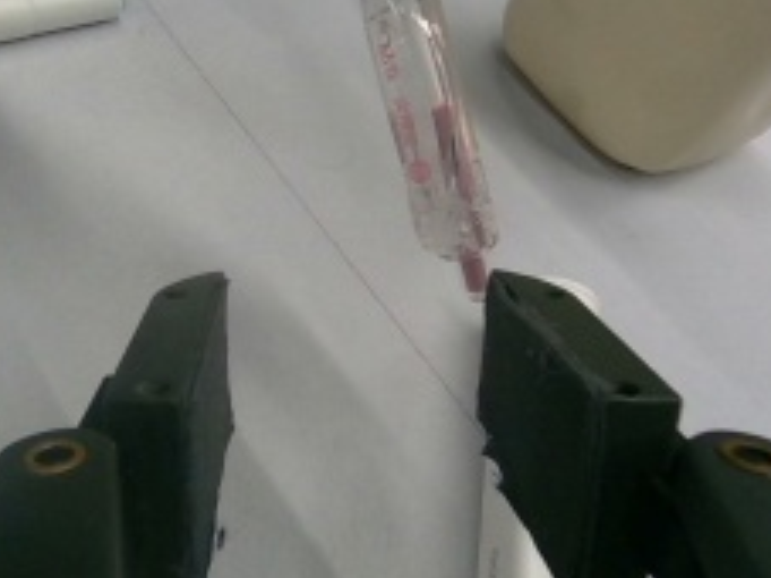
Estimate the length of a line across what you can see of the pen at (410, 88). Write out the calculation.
True size ≈ 1.1 cm
Edge pixels: (385, 95), (454, 77)
Size in pixels = √((454 − 385)² + (95 − 77)²) = 71 px
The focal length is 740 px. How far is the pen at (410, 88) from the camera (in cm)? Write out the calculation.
Distance from the camera = focal length × true size ÷ size in pixels = 740 × 1.1 ÷ 71 = 11.5 cm
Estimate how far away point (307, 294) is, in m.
0.179
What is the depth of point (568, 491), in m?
0.079
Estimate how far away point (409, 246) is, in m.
0.196
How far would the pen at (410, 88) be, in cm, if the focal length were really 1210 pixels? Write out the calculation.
Distance from the camera = focal length × true size ÷ size in pixels = 1210 × 1.1 ÷ 71 = 18.7 cm
